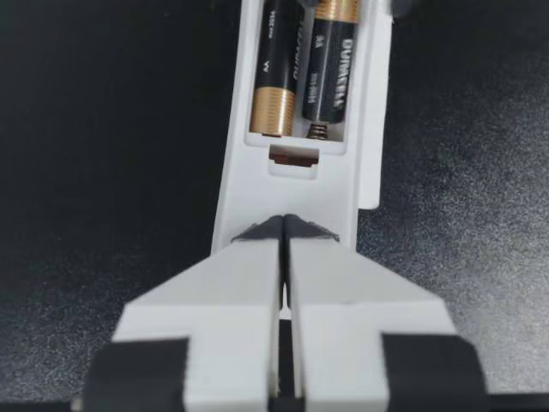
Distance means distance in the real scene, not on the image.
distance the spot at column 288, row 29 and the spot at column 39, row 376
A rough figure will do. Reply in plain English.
Around 14 centimeters.
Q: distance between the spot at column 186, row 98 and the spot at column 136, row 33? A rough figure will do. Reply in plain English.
Somewhere around 3 centimeters.
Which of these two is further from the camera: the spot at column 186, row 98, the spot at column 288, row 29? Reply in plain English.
The spot at column 186, row 98, it's more distant.
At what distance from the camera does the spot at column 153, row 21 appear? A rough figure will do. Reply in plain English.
That's 20 centimeters.
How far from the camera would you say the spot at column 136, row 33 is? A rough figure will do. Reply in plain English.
I'd say 20 centimeters.
